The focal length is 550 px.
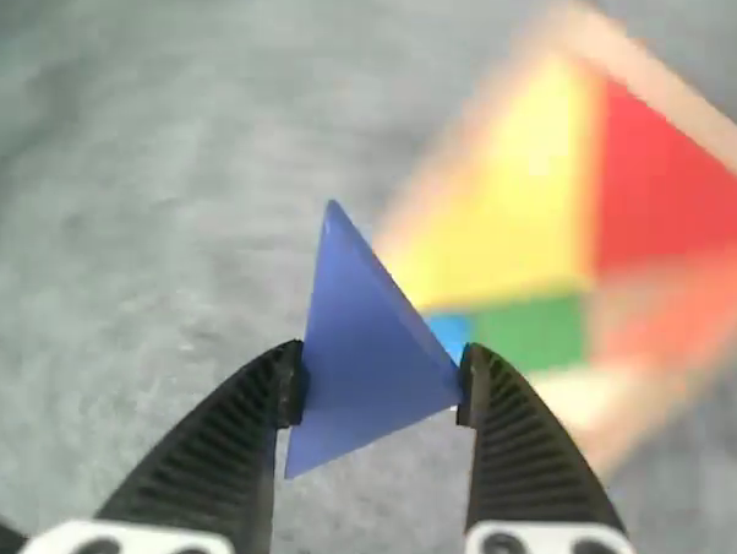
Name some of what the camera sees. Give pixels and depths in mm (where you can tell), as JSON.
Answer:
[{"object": "wooden tray", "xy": [666, 85], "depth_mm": 148}, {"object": "blue triangle", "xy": [359, 347]}]

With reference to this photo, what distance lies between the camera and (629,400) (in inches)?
7.64

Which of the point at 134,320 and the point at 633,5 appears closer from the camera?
the point at 633,5

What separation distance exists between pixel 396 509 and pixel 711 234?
15.1 cm

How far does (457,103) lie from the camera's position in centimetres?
15.5

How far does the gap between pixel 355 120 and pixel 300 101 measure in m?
0.016

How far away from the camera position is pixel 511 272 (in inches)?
6.68

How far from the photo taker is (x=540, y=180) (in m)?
0.160

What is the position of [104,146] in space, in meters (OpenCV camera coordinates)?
(-0.076, -0.038, 0.162)

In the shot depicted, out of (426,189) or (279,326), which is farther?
(279,326)

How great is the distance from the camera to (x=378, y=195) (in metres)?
0.167

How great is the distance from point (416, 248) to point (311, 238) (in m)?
0.033

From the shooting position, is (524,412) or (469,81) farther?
(469,81)

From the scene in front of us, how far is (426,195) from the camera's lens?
168 mm

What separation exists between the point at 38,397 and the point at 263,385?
137 mm

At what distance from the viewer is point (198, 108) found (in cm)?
15.7

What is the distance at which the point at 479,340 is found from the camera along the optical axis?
18.0 cm

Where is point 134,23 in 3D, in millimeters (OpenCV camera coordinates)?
(-62, -67, 147)
